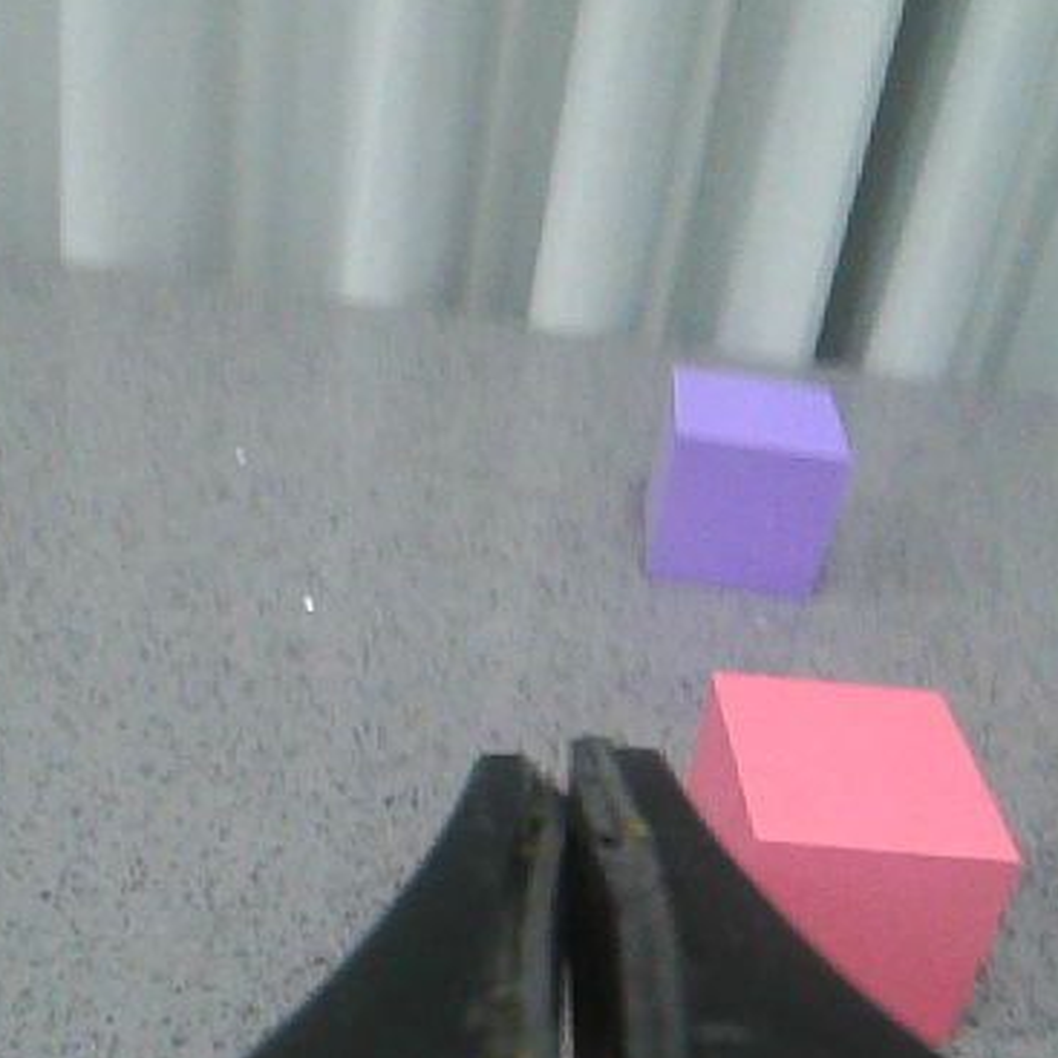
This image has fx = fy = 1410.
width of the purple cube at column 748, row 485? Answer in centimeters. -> Something like 6.5 cm.
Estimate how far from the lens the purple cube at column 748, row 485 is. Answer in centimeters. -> 48.5 cm or so.
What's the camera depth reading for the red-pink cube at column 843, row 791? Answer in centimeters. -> The red-pink cube at column 843, row 791 sits about 31.8 cm away.
